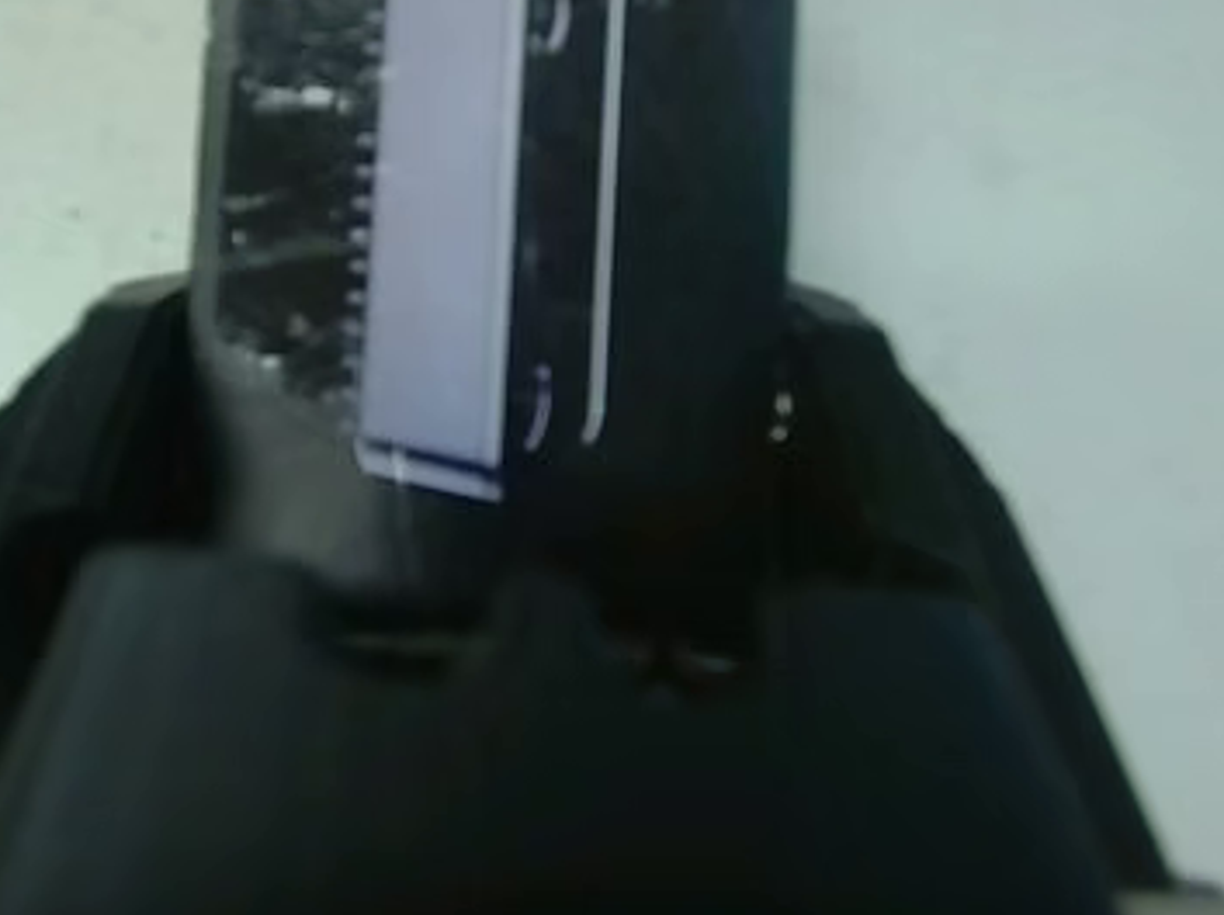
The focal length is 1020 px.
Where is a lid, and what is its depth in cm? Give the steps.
Pixel: (487, 32)
Edge pixels: (211, 68), (790, 84)
Size in pixels = sqrt((790 - 211)^2 + (84 - 68)^2) = 579 px
Actual size: about 5.9 cm
Depth = focal length * actual size / size in pixels = 1020 * 5.9 / 579 = 10.4 cm
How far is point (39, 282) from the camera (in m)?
0.14
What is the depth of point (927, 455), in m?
0.09
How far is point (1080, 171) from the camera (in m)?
0.17
